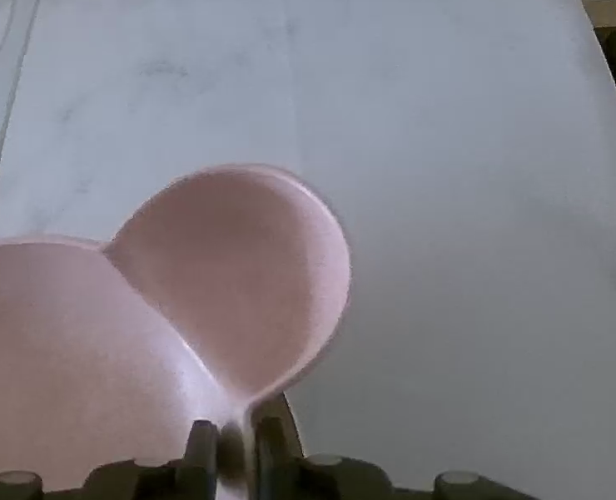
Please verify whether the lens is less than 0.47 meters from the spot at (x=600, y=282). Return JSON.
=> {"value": true}
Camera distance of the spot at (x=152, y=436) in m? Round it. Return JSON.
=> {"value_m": 0.16}
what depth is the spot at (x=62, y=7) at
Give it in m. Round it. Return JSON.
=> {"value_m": 0.35}
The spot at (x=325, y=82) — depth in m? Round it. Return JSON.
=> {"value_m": 0.27}
